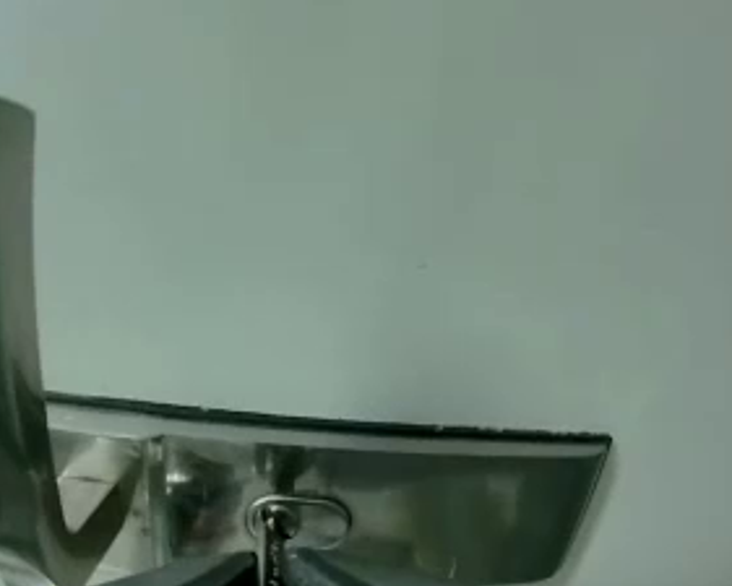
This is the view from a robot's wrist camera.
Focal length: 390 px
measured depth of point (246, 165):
13 centimetres.
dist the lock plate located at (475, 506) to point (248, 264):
13 centimetres.
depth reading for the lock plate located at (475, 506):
15 centimetres.
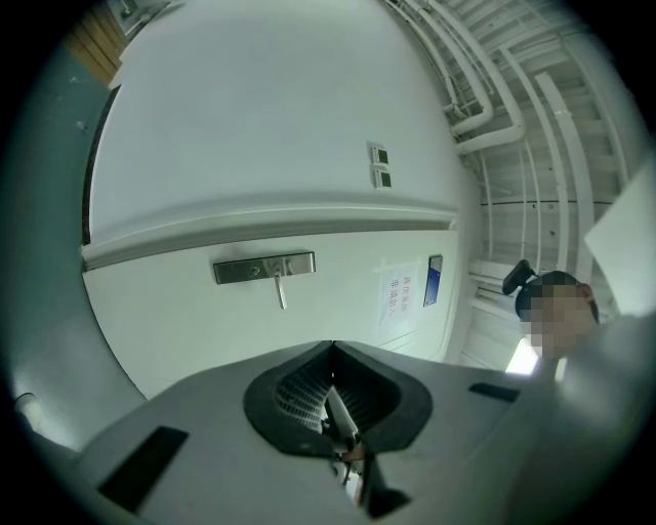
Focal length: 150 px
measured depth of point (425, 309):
83 centimetres.
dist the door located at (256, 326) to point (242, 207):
44 centimetres.
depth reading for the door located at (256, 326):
53 centimetres.
